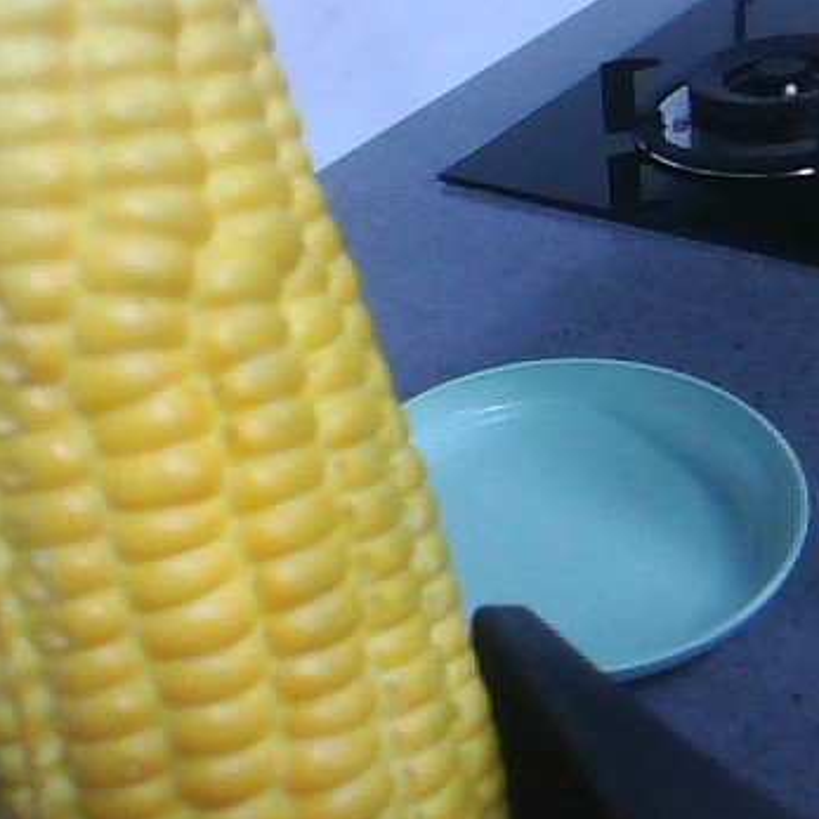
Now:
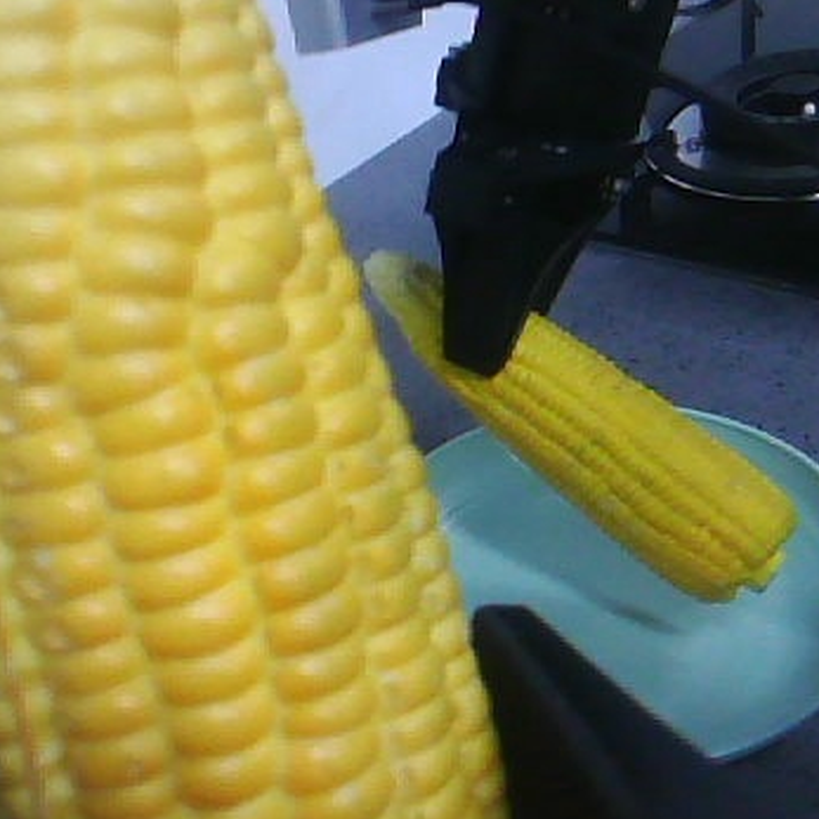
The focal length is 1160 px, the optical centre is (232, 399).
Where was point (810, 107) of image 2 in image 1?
[791, 89]
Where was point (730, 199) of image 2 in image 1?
[714, 176]
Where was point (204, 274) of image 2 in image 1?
moved
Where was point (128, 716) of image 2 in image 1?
moved
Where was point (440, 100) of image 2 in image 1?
moved
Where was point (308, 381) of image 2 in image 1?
moved
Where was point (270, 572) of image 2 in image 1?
moved
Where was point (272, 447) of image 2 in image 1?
moved
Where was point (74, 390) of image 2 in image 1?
moved
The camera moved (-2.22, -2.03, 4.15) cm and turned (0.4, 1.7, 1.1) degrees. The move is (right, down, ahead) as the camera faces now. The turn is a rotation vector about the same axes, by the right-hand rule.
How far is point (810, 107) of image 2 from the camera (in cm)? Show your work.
Same point in image 1: (791, 89)
Lens distortion: small
Corrected for the turn = (791, 89) rotated by (-0.4, -1.7, -1.1) degrees = (742, 92)
Shift in x = 742 - 810 = -68 px
Pixels from centre = 742 - 232 = 510 px
Depth = (focal length * move right - pixels from centre * move ahead) / shift = (1160 * (-2.22) - 510 * 4.15) / (-68) = (-2575.2 - 2116.5) / (-68) = -4691.7 / (-68) = 69.0 cm
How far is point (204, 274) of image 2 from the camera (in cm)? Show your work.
Same point in image 1: it moved, so can't triangulate
Estimated depth ≈ 8.3 cm
